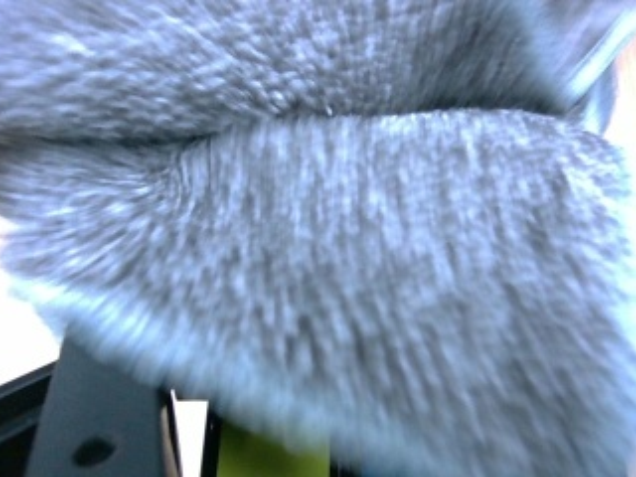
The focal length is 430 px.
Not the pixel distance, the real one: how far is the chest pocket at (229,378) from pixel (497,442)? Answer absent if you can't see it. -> absent
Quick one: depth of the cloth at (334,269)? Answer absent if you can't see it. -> 65mm or so.
